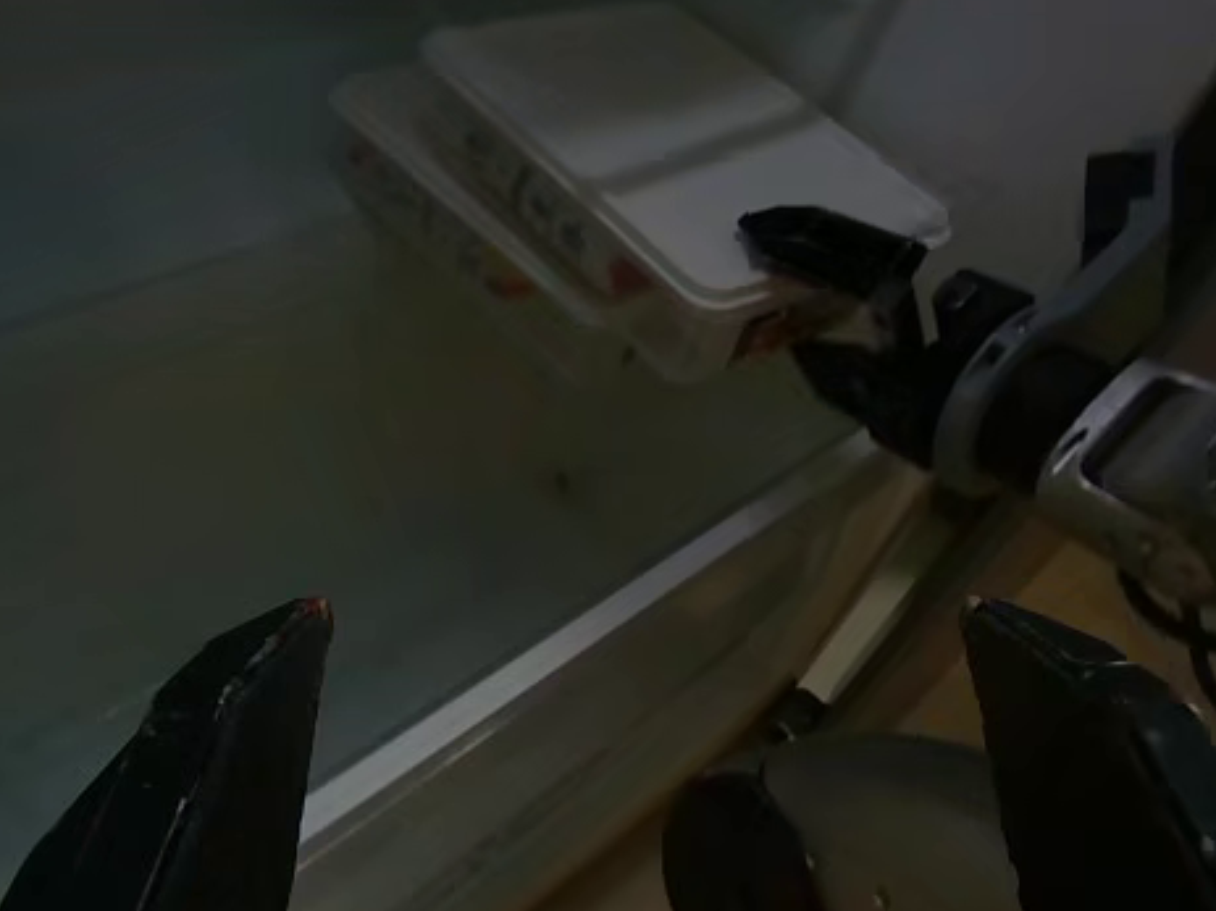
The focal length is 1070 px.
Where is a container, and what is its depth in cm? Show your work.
Pixel: (397, 174)
Edges: (346, 79), (585, 382)
Apparent size = √((585 − 346)² + (382 − 79)²) = 386 px
Actual size ≈ 17.7 cm
Distance = focal length × actual size / apparent size = 1070 × 17.7 / 386 = 49.1 cm
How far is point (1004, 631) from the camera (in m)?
0.10
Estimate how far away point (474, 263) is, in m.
0.47
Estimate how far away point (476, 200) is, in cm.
45.5
